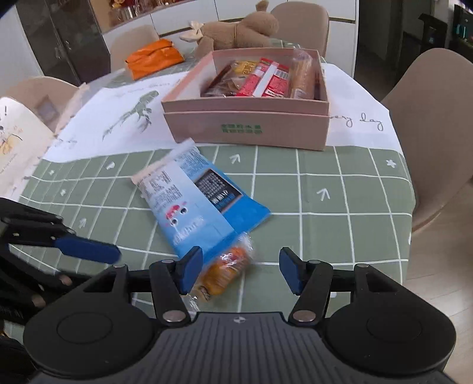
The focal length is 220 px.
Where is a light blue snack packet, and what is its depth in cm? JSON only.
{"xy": [197, 207], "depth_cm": 20.6}
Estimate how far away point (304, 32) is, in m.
0.659
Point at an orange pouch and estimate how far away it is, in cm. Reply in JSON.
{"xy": [160, 55], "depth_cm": 48.4}
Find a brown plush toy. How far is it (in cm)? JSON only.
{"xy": [253, 31], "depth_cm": 43.0}
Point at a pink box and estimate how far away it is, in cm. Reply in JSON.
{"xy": [291, 123], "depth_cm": 22.4}
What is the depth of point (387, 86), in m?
1.686
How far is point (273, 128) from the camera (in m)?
0.234
